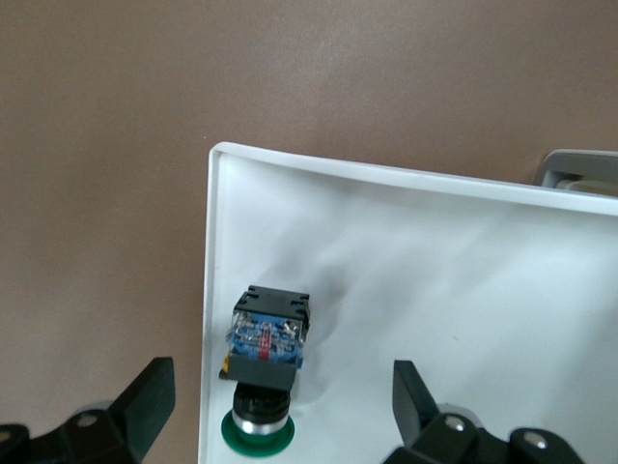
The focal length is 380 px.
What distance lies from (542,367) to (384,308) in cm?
8.7

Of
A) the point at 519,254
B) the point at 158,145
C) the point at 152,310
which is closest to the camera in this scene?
the point at 519,254

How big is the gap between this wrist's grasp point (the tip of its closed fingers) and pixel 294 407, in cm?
8.4

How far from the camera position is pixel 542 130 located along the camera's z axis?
0.783ft

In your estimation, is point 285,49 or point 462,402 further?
point 285,49

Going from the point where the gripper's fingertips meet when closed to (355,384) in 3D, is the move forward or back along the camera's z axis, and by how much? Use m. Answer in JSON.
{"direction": "forward", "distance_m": 0.056}

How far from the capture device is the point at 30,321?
30.7 cm

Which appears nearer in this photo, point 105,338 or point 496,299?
point 496,299

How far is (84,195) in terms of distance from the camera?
0.273m

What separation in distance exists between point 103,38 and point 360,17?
16.7 cm

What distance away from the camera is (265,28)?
0.767 ft

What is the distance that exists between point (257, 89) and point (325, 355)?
17.3 cm

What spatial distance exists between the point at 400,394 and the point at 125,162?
0.236 meters

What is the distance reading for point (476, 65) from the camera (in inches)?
9.08

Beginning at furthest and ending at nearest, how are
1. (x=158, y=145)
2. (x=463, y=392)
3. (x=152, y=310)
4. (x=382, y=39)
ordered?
(x=152, y=310) > (x=158, y=145) > (x=382, y=39) > (x=463, y=392)

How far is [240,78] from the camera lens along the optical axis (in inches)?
9.56

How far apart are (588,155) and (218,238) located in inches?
8.25

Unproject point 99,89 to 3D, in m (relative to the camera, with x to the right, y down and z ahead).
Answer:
(-0.143, -0.098, 0.251)

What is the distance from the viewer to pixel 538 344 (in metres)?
0.191

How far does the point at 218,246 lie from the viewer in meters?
0.206

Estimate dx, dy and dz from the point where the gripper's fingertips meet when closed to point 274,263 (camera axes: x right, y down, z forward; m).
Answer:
(-0.009, -0.043, 0.043)

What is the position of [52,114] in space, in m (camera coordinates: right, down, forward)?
(-0.180, -0.083, 0.258)

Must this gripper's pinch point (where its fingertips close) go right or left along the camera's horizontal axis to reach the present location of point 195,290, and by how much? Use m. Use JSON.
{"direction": "left", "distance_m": 0.079}

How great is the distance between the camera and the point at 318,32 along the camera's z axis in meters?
0.232

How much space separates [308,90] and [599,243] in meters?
0.181

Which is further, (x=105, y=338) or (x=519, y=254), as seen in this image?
(x=105, y=338)

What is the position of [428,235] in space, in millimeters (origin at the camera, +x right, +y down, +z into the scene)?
(58, 1, 186)
